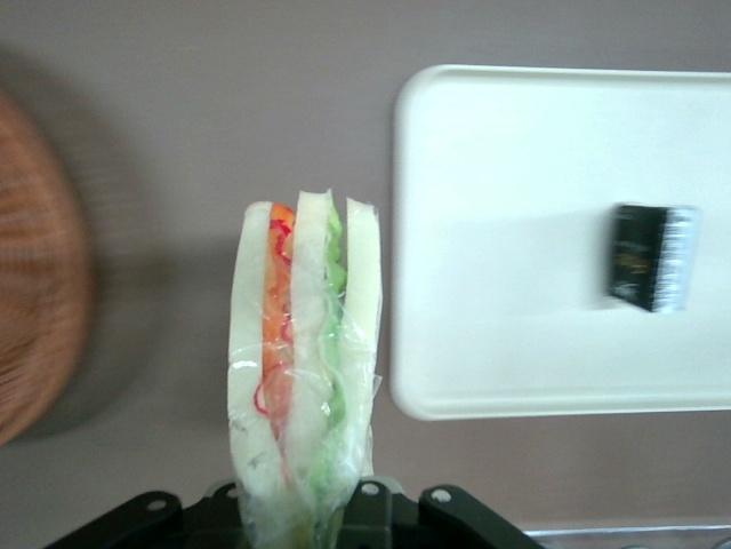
> Where in the image can you see the cream-beige tray?
[514, 229]
> What is the depth value of the sandwich?
4.5 in
> Point to the small black-white block, then give the depth in inches.
[651, 257], 11.5 in
> how far apart the spot at pixel [639, 49] and the spot at pixel [296, 153]
10.2 in
> How far is the spot at pixel [176, 506] from me, looking through this camera?
4.2 in
